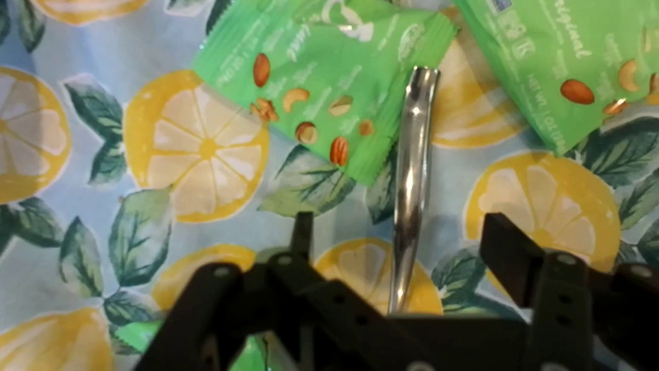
What depth does the camera see pixel (375, 103) at in inches? Answer in JSON.
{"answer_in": 7.2}
How far do you reckon pixel (107, 29) is from pixel (586, 158) in inches? Answer in JSON.
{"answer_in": 9.6}
Estimate the camera's range to pixel (107, 29). Use inches. Answer in JSON.
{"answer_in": 7.4}
